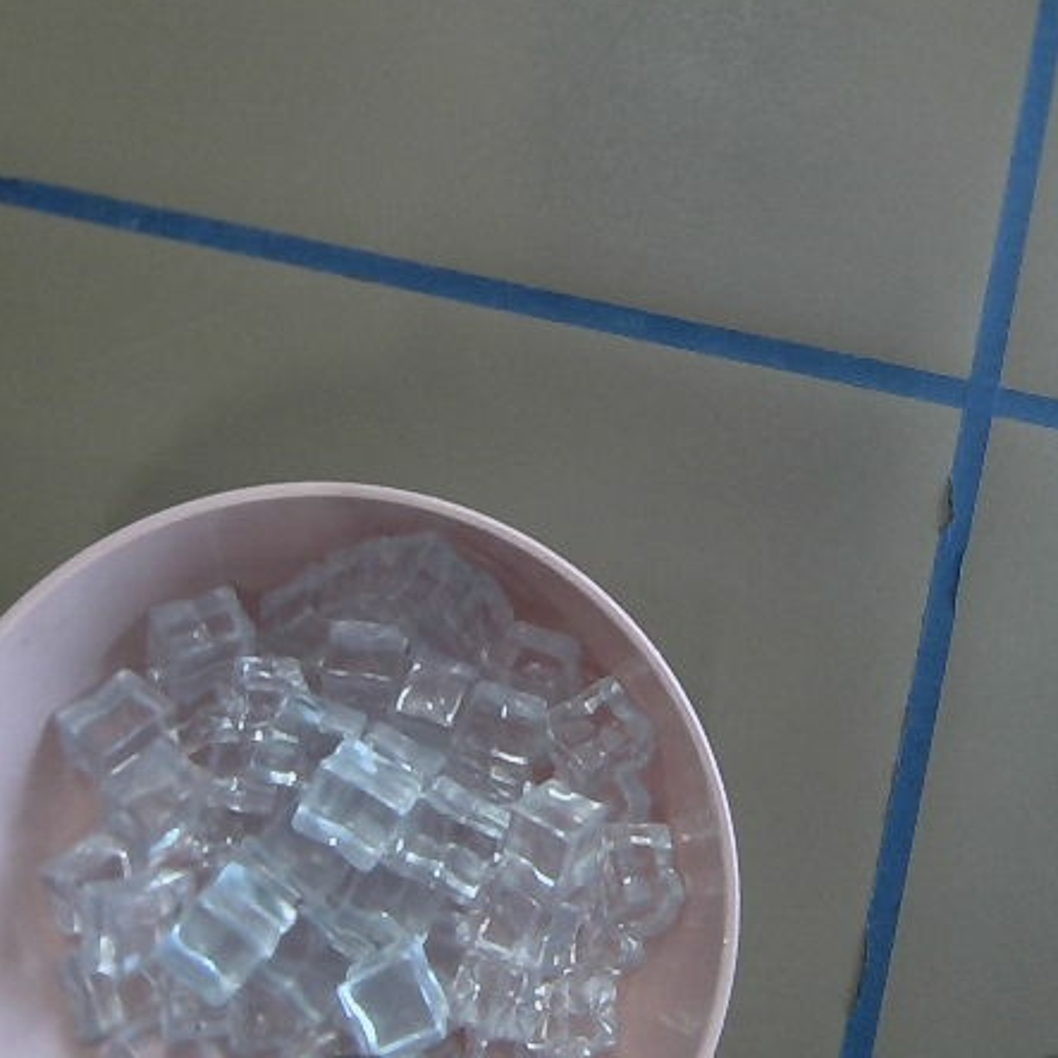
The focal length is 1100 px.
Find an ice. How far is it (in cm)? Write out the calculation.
Pixel: (108, 724)
Opposite edges: (92, 693), (135, 753)
Size in the image = √((135 − 92)² + (753 − 693)²) = 74 px
True size ≈ 2.1 cm
Depth = focal length × true size ÷ size in the image = 1100 × 2.1 ÷ 74 = 31.2 cm
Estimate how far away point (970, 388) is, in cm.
37.6
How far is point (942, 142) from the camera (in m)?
0.382
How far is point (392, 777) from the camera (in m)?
0.294
